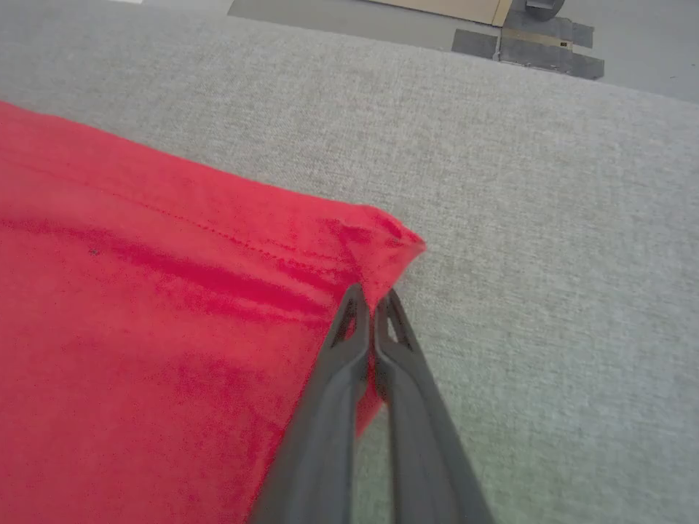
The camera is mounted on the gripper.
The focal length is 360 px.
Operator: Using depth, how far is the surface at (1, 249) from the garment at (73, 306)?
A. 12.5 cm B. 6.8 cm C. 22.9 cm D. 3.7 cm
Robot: D
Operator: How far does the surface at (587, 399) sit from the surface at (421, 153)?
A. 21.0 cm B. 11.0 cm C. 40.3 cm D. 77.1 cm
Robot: B
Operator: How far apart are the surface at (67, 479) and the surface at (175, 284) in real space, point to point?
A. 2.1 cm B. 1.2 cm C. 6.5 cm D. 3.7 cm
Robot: C
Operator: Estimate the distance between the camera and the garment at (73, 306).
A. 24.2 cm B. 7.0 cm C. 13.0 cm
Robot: C
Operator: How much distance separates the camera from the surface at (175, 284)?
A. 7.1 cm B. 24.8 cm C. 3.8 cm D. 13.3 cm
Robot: D
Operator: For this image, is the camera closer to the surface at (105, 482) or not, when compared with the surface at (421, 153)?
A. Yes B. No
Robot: A
